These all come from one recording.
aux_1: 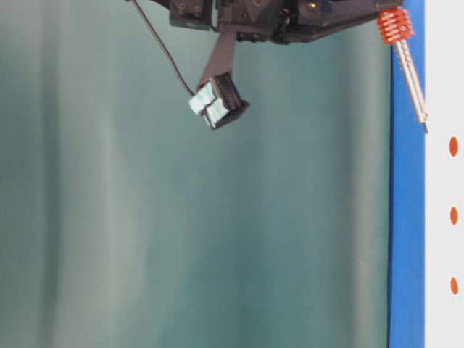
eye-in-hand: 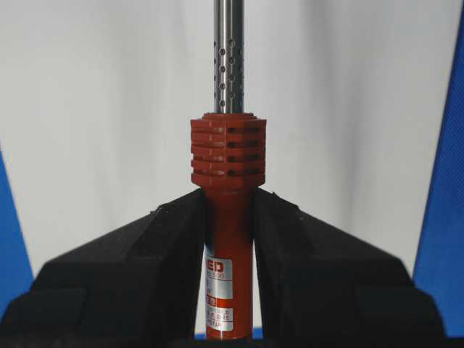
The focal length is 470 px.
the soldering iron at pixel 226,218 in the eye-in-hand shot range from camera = 14.9 cm
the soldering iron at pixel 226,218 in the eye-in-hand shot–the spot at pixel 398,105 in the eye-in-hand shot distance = 14.0 cm
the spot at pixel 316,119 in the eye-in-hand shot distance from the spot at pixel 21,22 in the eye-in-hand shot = 14.6 cm
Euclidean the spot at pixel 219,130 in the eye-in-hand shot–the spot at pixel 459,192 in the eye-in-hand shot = 18.9 cm
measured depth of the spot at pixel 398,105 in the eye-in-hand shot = 24.4 cm
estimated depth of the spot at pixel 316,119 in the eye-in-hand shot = 24.3 cm
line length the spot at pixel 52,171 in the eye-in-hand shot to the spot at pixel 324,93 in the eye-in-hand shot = 14.3 cm
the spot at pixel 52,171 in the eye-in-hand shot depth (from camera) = 23.7 cm
